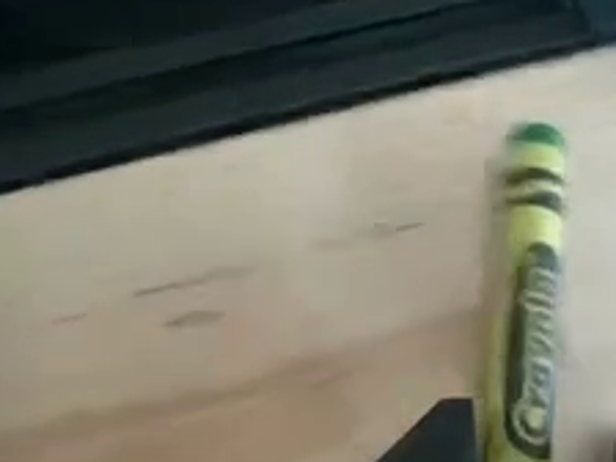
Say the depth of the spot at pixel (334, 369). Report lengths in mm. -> Looks like 101 mm.
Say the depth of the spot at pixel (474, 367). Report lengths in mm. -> Looks like 100 mm.
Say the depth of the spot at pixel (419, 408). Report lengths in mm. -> Looks like 98 mm.
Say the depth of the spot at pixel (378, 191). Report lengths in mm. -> Looks like 111 mm.
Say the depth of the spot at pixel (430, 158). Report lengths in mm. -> Looks like 113 mm.
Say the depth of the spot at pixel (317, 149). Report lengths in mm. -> Looks like 115 mm.
